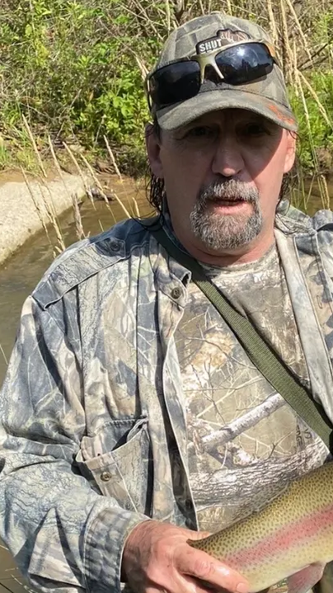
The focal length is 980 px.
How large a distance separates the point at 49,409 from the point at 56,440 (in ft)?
0.28

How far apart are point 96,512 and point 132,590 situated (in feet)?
0.68

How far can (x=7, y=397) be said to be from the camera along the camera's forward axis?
2.58 metres

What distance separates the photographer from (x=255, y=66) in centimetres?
271

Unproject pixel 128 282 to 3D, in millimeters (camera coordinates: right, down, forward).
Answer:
(-100, -35, 2668)

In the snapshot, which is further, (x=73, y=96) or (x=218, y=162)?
(x=73, y=96)

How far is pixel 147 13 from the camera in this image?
33.4ft

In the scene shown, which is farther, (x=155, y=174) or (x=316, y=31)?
(x=316, y=31)

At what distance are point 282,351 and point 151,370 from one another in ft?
1.21

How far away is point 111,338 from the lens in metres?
2.59

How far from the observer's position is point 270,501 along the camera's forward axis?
231 cm

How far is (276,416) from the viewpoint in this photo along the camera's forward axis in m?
2.63

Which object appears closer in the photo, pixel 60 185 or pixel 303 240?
pixel 303 240

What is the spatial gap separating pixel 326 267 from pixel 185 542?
0.94 meters

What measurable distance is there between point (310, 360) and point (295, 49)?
6.65 feet

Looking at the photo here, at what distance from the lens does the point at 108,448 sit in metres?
2.55

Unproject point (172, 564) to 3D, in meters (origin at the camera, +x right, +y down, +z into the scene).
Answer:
(0.01, 0.60, 2.15)

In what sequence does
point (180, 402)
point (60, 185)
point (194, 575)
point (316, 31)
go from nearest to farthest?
1. point (194, 575)
2. point (180, 402)
3. point (316, 31)
4. point (60, 185)

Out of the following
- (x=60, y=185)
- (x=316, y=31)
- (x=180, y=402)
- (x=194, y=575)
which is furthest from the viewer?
(x=60, y=185)

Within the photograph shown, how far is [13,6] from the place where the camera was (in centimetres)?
1251

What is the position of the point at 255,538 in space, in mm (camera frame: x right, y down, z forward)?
(203, 555, 2203)

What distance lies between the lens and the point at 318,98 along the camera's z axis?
430 cm

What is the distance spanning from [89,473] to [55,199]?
23.6ft
